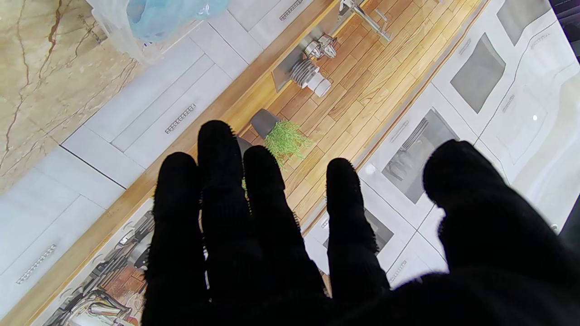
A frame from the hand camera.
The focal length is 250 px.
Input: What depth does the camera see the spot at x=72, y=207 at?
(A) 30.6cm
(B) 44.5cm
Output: (B) 44.5cm
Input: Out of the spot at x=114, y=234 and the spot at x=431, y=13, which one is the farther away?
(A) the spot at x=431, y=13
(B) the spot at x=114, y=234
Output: (A) the spot at x=431, y=13
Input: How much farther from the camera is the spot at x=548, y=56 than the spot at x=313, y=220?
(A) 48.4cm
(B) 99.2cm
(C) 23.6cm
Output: (C) 23.6cm
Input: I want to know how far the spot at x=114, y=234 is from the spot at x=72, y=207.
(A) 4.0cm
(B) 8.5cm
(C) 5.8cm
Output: (B) 8.5cm
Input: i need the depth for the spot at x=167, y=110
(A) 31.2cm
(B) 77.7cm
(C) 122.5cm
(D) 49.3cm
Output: (D) 49.3cm
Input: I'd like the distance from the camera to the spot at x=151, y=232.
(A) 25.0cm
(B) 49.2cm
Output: (B) 49.2cm
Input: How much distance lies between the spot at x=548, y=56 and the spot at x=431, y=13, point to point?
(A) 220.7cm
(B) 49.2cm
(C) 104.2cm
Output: (B) 49.2cm
